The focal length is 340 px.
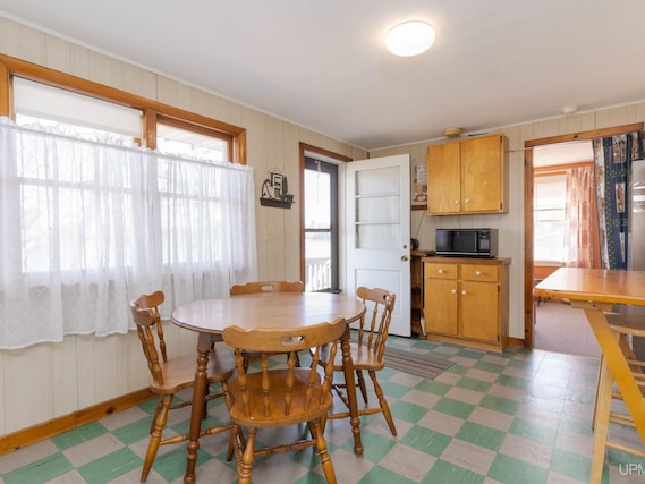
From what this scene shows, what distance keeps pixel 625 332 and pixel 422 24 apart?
1850 millimetres

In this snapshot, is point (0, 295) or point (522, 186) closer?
point (0, 295)

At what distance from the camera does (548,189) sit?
602 cm

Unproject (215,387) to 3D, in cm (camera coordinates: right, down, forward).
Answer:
(-84, 116, 273)

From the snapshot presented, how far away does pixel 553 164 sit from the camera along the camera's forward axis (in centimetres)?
580

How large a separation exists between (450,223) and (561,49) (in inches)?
87.4

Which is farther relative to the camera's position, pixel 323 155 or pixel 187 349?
pixel 323 155

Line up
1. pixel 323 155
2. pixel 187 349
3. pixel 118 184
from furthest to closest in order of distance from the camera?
pixel 323 155, pixel 187 349, pixel 118 184

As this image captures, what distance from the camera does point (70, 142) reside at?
6.88 ft

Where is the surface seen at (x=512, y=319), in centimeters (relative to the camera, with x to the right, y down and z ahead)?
(210, 85, 363)

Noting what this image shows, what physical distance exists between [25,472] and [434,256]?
3661 millimetres

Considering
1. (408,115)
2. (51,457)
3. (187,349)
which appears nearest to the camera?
(51,457)

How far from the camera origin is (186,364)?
1946 millimetres

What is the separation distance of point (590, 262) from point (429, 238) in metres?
3.39

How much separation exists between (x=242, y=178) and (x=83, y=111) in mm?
1165

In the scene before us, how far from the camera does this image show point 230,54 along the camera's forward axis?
2.29 m

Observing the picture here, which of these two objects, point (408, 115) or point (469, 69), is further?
point (408, 115)

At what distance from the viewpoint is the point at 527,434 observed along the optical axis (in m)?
1.94

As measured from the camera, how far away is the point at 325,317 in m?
1.75

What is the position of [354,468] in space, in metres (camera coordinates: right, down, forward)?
(0.16, 1.14, 1.70)

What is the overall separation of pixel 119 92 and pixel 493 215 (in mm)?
3677

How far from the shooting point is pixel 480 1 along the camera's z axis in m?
1.70

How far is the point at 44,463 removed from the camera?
6.03 ft
